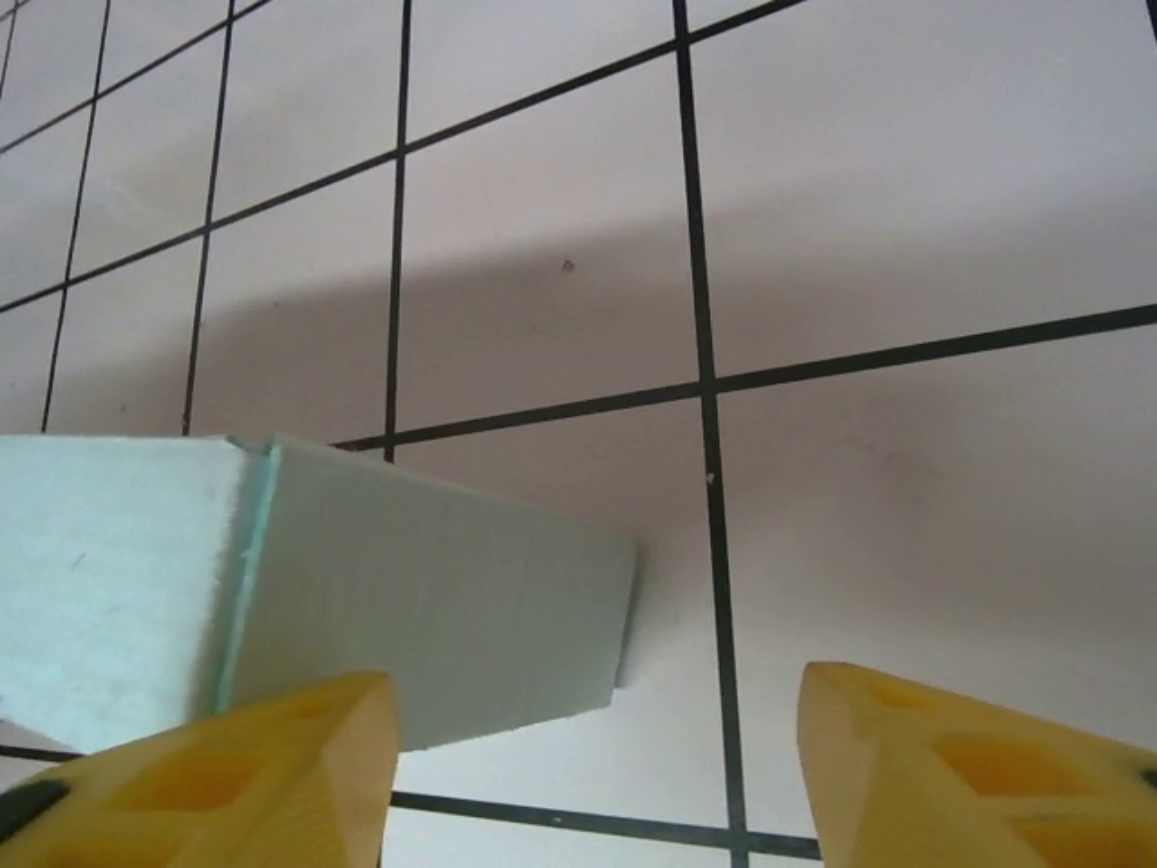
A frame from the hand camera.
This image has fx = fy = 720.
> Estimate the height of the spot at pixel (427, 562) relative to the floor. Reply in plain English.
The spot at pixel (427, 562) is 8.1cm above the floor.
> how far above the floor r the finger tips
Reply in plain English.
The fingertips are 7.4cm off the floor.
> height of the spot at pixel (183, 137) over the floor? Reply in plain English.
Measured up from the floor, the spot at pixel (183, 137) is at 0.0cm.
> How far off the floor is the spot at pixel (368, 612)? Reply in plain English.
The spot at pixel (368, 612) is 9.0cm above the floor.
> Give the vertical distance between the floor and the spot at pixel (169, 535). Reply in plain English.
The spot at pixel (169, 535) is 10.9cm above the floor.
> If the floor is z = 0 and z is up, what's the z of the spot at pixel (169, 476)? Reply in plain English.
Relative to the floor, the height of the spot at pixel (169, 476) is 10.8cm.
